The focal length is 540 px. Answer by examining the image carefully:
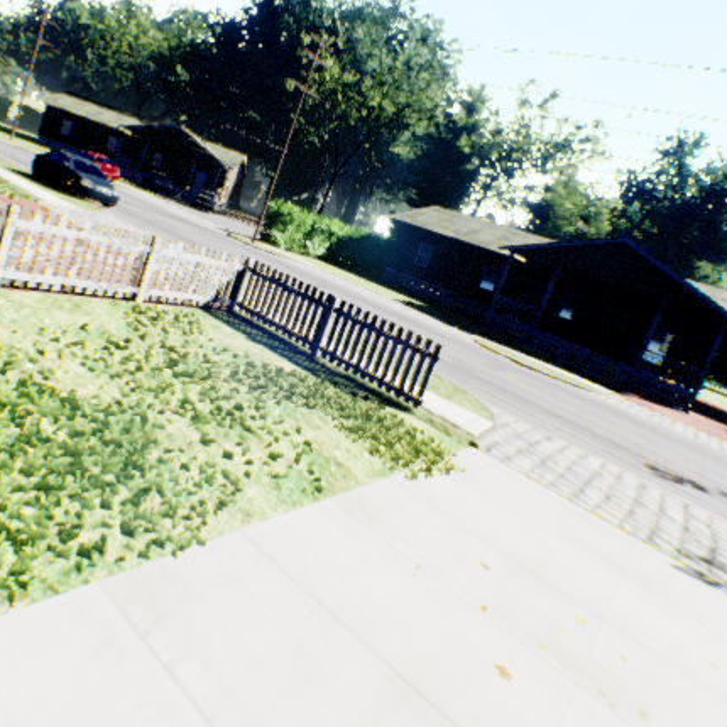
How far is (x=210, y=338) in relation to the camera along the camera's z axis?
914cm

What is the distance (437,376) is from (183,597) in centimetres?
977

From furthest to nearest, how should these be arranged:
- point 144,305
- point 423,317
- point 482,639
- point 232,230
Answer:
point 232,230
point 423,317
point 144,305
point 482,639

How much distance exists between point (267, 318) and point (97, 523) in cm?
775

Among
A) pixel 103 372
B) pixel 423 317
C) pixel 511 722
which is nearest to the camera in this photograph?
pixel 511 722

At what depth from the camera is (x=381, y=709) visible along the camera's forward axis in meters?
3.53

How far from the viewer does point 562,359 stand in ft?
92.7

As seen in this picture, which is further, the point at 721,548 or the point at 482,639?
the point at 721,548

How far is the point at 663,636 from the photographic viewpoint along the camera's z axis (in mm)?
5696

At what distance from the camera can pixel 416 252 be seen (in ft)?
124

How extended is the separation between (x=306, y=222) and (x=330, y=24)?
1711 inches

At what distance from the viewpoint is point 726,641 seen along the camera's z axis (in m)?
6.10

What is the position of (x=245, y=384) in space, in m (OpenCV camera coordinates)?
(-1.71, 0.26, 7.80)

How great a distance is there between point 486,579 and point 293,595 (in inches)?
82.7

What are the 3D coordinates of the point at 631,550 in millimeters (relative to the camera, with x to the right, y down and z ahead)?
(3380, 2305, 7478)

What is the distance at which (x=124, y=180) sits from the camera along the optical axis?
154 ft

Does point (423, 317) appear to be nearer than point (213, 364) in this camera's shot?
No

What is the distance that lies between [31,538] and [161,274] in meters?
7.29

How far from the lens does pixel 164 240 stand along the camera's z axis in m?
9.72

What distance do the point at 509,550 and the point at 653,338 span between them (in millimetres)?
38427

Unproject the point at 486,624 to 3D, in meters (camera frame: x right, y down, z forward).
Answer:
(0.97, 2.06, 4.74)

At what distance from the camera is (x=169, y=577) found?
3.80 metres

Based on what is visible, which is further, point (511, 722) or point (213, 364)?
point (213, 364)
